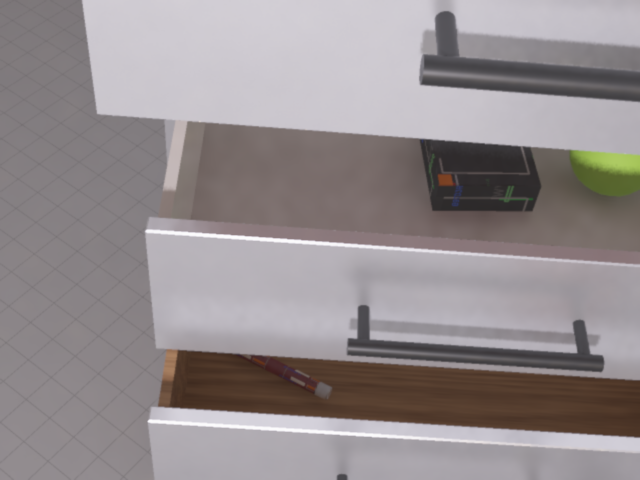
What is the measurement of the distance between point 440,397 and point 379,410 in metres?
0.054

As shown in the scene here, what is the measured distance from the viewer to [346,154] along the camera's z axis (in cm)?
79.7

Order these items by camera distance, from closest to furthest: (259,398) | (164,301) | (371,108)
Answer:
(371,108)
(164,301)
(259,398)

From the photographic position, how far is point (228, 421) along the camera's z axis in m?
0.651

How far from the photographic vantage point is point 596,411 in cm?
82.0

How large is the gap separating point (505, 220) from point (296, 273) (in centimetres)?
23.3

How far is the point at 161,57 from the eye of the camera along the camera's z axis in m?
0.382

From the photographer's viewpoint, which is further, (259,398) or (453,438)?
(259,398)

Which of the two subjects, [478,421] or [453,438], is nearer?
[453,438]

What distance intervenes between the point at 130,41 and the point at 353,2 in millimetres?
88

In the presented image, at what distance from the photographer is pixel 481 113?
1.310 ft

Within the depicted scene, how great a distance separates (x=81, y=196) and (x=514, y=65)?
0.682m

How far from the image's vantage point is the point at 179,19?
0.368 m

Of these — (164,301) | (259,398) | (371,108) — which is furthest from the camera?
(259,398)

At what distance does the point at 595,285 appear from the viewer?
597 millimetres

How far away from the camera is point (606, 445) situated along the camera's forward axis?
661 mm

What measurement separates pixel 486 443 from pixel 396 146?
26.7 cm

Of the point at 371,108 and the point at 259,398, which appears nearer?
the point at 371,108

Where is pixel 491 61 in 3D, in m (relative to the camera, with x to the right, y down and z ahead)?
(0.060, -0.063, 0.342)

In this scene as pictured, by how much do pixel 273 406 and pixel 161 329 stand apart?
184mm

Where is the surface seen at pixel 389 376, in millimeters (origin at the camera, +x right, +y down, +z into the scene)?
(59, 116, 827)

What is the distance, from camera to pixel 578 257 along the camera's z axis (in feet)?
1.912

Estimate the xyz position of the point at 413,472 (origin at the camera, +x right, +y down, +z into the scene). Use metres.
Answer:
(0.066, 0.165, 0.691)
